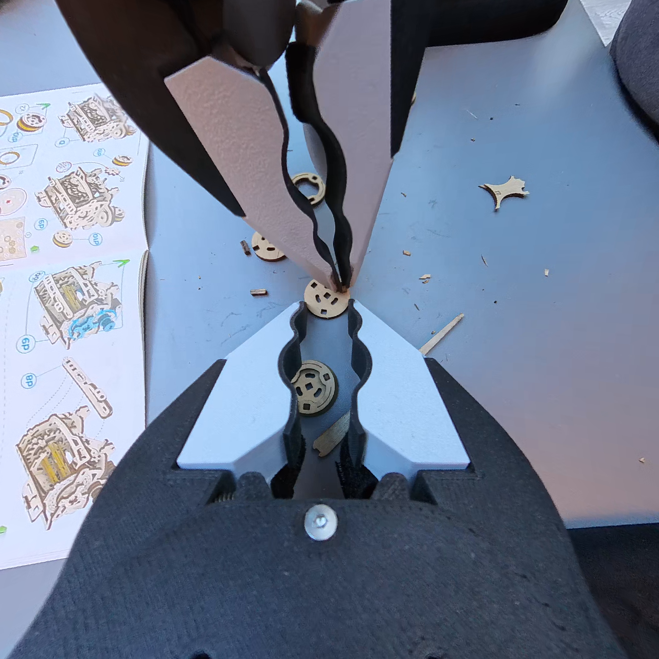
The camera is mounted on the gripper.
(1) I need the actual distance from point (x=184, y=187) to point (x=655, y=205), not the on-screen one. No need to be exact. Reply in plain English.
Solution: My estimate is 29 centimetres.
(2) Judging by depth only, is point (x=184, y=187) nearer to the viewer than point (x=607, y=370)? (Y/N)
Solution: N
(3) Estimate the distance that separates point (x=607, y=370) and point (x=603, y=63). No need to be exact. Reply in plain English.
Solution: Just about 23 centimetres.
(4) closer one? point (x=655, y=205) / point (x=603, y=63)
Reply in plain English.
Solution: Point (x=655, y=205) sits closer.
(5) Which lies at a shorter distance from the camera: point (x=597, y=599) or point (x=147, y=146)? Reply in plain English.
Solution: Point (x=597, y=599) is closer to the camera.
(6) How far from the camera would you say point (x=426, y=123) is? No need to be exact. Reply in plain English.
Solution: Roughly 19 centimetres from the viewpoint.
